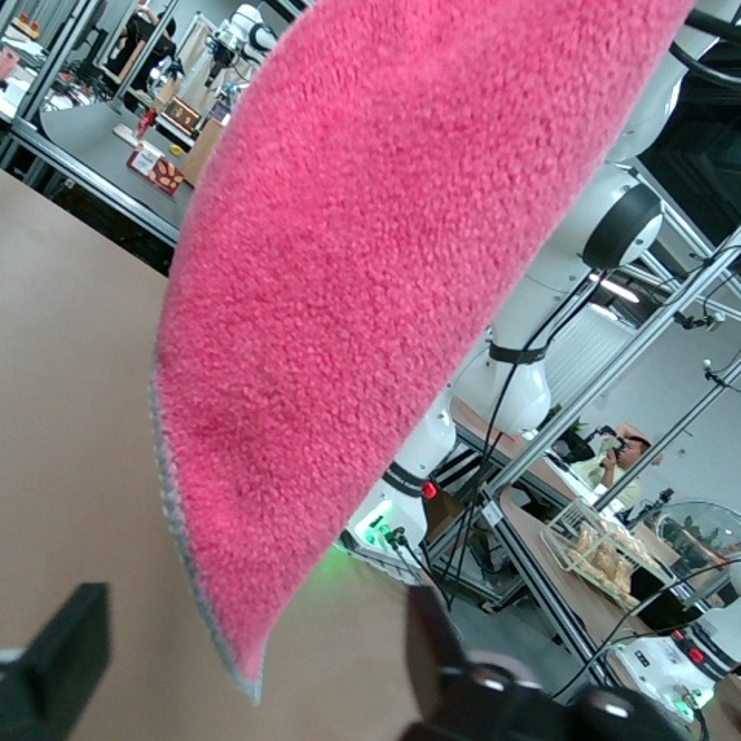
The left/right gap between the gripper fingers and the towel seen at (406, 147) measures 1.5 in right.
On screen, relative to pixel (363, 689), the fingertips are higher.
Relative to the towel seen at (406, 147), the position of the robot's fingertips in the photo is lower.
